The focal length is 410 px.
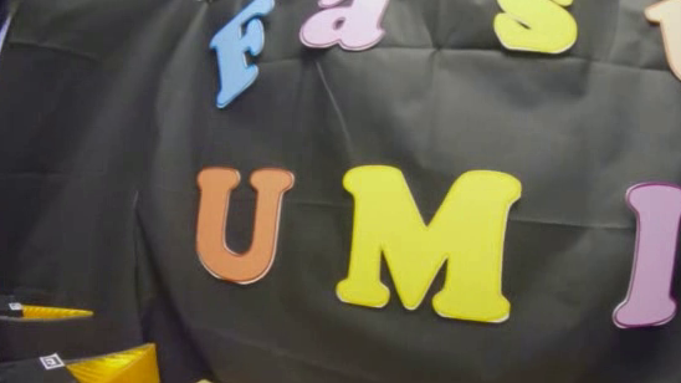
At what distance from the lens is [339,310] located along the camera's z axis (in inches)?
36.20

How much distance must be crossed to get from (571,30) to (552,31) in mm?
46

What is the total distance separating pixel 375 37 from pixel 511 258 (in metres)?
0.69

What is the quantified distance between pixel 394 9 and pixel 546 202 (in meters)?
0.67

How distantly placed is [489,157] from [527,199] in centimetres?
13.0

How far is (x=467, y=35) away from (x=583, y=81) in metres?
0.29

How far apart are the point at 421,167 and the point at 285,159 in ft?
1.19

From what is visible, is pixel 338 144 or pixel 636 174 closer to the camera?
pixel 636 174

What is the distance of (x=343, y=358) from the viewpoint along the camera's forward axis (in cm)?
89.6

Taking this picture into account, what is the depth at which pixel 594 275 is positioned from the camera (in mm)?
696

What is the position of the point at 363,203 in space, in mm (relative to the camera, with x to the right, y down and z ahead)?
(52, 28, 921)

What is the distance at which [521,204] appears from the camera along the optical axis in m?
0.78

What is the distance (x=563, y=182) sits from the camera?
29.75 inches

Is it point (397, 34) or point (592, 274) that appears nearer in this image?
point (592, 274)

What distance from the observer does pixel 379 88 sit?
3.087 feet

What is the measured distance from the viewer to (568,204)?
2.443 feet

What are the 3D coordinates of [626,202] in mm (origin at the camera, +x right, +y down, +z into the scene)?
(578, 0, 690)

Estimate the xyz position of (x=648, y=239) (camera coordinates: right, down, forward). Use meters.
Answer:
(0.621, 0.085, 0.658)

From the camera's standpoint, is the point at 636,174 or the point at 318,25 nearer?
the point at 636,174

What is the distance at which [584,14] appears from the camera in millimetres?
771

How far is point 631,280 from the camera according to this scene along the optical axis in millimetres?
660
